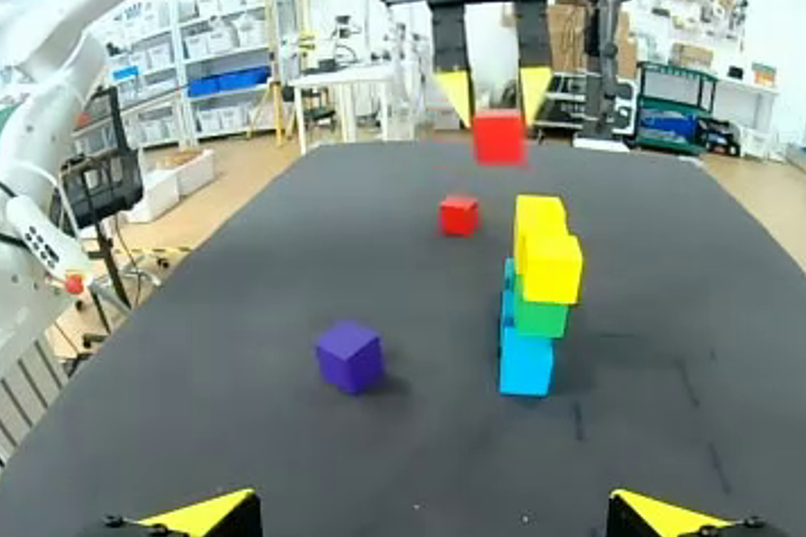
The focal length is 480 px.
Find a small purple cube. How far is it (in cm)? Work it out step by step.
Pixel: (349, 347)
Opposite edges: (345, 322), (353, 394)
Size in the image = sqrt((353 - 345)^2 + (394 - 322)^2) = 72 px
Actual size: about 4.6 cm
Depth = focal length * actual size / size in the image = 480 * 4.6 / 72 = 30.7 cm
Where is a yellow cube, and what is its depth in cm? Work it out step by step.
Pixel: (555, 254)
Opposite edges: (550, 303), (554, 235)
Size in the image = sqrt((554 - 550)^2 + (303 - 235)^2) = 68 px
Actual size: about 3.8 cm
Depth = focal length * actual size / size in the image = 480 * 3.8 / 68 = 26.8 cm
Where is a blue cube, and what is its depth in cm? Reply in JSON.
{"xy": [524, 374], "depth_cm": 28.7}
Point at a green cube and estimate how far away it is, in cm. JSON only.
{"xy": [535, 318], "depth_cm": 27.2}
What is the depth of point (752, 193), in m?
2.943
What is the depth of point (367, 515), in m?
0.224
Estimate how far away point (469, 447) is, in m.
0.260
